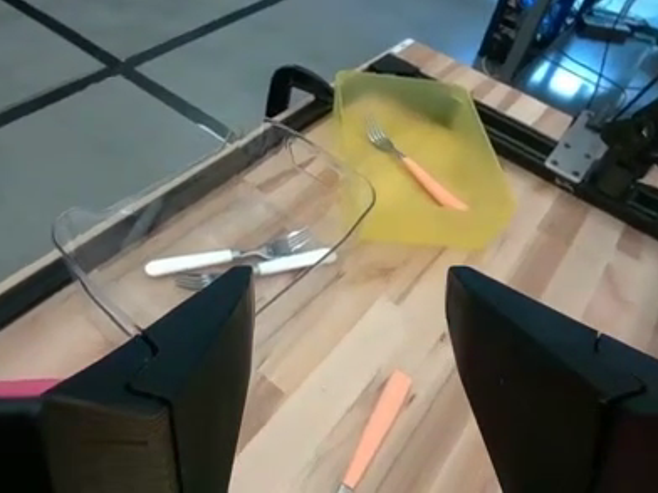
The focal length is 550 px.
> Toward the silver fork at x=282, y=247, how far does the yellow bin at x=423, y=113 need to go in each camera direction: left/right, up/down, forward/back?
left: 19.7 centimetres, then down: 17.5 centimetres, then back: 21.3 centimetres
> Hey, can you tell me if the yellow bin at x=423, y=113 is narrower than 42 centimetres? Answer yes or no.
yes
